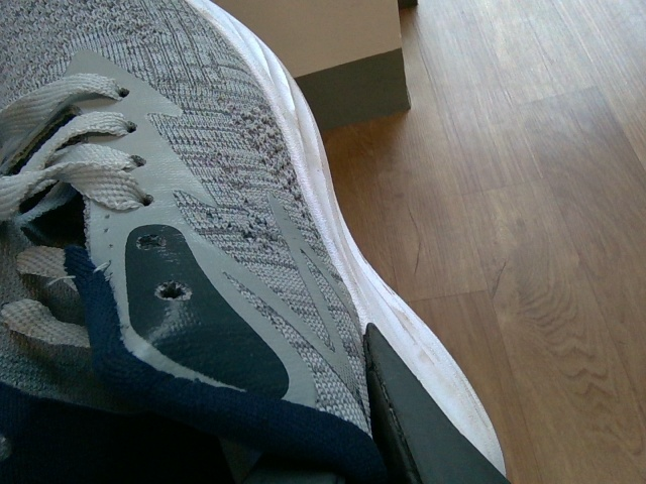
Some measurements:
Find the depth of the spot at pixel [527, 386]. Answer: I'd estimate 46.6 cm.
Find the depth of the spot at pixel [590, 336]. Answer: I'd estimate 46.9 cm.
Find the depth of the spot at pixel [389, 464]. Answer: I'd estimate 6.4 cm.
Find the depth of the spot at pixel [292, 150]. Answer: I'd estimate 11.0 cm.
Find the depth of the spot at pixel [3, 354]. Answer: I'd estimate 8.3 cm.
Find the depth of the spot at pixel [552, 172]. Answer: I'd estimate 55.1 cm.
